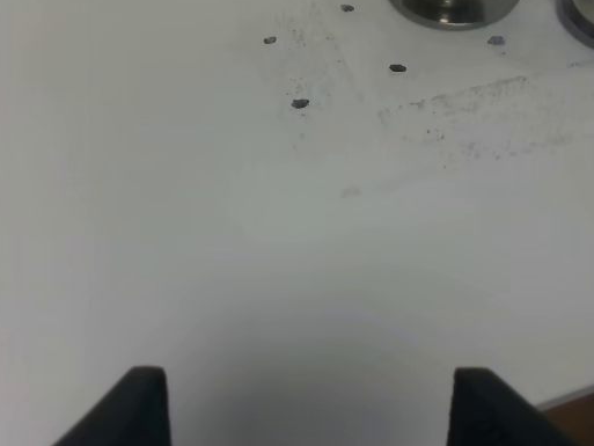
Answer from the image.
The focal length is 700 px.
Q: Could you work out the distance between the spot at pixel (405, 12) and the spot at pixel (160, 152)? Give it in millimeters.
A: Somewhere around 194 millimeters.
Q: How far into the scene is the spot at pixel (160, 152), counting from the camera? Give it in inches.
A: 16.9 inches or so.
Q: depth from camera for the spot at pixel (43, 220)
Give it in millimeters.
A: 406 millimeters.
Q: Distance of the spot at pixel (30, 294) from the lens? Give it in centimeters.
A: About 38.0 centimeters from the camera.
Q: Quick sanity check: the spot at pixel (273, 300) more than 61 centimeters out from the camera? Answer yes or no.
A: no
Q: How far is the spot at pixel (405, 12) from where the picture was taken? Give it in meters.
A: Estimated at 0.482 meters.
